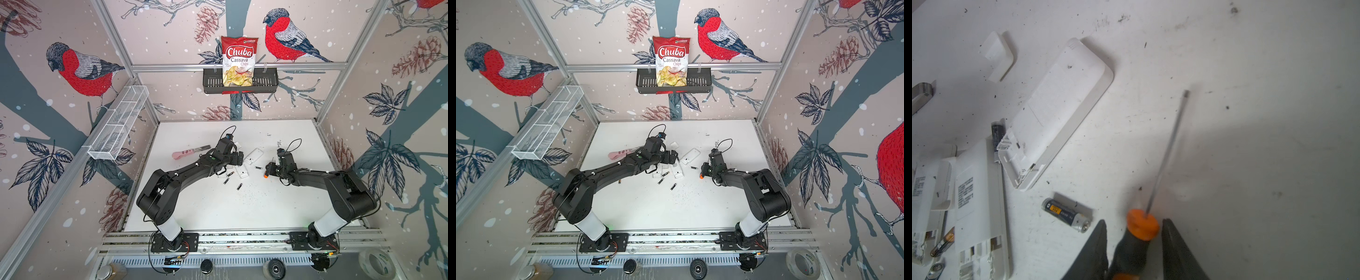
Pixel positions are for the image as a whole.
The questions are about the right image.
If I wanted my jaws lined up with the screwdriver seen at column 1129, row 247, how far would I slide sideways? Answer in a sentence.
Lining my fingers up with the screwdriver seen at column 1129, row 247 takes a sideways move of 0.002 meters to the left.
